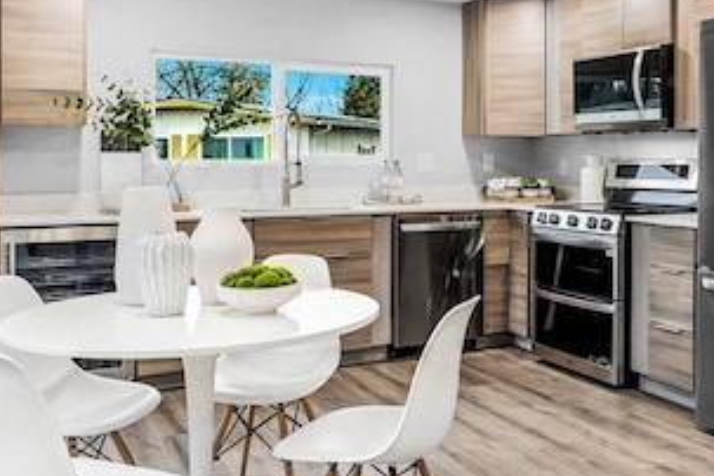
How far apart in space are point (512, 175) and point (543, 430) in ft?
8.87

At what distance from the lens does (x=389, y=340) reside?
5.22 m

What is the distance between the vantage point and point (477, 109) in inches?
229

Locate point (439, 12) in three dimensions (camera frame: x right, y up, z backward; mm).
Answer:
(591, 1605, -5888)

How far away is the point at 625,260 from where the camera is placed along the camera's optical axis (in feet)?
14.4

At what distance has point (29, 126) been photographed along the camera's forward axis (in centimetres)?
472

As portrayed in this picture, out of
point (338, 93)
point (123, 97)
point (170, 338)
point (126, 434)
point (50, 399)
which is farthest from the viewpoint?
point (338, 93)

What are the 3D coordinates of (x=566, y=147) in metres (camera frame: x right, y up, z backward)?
(1.48, 0.64, -5.78)

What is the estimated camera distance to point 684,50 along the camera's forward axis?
4.40 meters

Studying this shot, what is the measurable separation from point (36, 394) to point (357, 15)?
4.31 m

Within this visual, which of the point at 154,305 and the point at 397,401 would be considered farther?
the point at 397,401

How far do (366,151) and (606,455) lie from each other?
2906 millimetres

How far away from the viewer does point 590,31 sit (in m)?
5.09

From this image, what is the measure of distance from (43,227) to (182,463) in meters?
1.47

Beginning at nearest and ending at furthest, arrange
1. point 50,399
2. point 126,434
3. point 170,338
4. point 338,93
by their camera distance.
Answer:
point 170,338, point 50,399, point 126,434, point 338,93

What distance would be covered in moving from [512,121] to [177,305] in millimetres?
3683

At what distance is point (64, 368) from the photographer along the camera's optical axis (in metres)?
2.86

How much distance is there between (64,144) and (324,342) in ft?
8.09

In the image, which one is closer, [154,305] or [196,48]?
[154,305]

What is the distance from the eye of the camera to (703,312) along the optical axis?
12.1ft

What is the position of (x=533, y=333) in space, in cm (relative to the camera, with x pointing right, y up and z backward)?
(110, -59, -518)

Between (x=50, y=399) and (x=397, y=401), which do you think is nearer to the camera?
(x=50, y=399)

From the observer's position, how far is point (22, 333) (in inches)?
89.9
